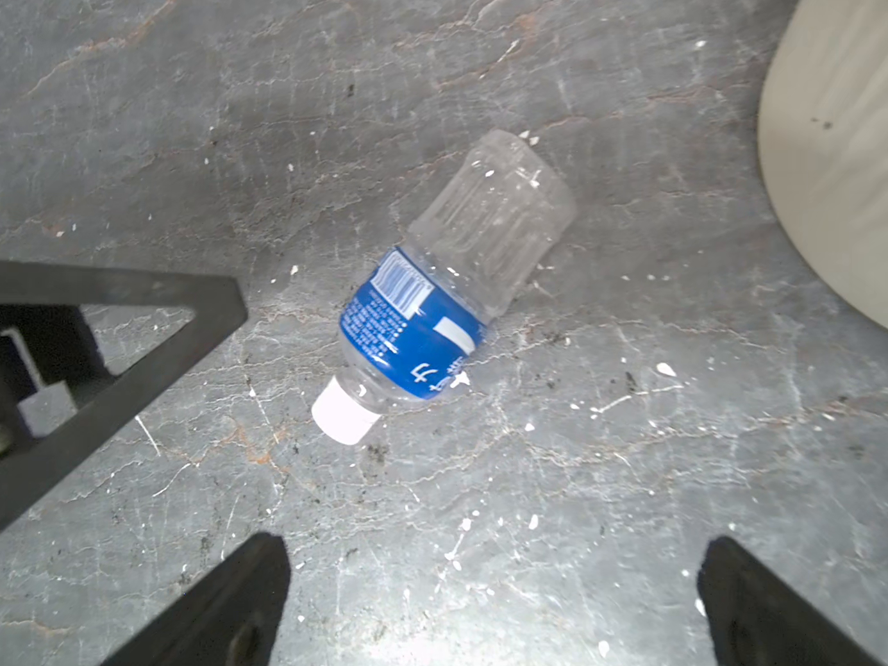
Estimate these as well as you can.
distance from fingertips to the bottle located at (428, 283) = 12.3 centimeters
